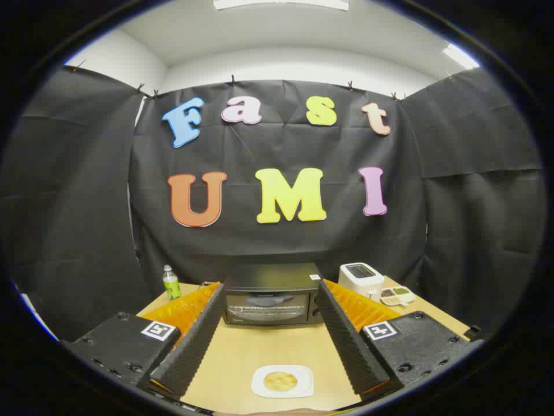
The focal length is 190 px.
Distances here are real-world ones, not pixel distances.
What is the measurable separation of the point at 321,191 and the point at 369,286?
598 mm

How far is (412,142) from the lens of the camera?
3.257ft

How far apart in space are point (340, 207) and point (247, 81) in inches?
43.58

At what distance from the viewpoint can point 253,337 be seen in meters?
0.456

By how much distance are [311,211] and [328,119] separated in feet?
2.192

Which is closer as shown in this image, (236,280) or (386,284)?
(236,280)

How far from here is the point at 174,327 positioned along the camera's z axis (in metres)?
0.062

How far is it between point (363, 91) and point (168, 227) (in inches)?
65.53

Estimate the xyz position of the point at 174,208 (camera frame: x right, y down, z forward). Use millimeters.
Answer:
(-529, -3, 877)

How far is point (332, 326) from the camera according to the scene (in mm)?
93

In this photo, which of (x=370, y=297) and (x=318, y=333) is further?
(x=370, y=297)

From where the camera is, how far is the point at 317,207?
947mm

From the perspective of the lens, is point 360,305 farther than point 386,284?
No

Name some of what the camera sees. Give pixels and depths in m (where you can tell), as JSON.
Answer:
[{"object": "wooden table", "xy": [245, 352], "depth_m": 0.373}, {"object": "small divided dish", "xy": [397, 296], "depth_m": 0.577}, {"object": "green bottle", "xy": [171, 283], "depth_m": 0.583}, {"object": "white toaster", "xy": [360, 278], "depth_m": 0.570}, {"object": "white square plate", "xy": [283, 382]}, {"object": "black toaster oven", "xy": [271, 294], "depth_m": 0.477}]

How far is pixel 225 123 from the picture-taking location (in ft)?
3.156

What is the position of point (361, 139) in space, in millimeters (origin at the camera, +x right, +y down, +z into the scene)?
(517, -484, 1007)

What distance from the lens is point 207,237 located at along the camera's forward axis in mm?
878

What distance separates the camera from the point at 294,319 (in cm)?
49.7
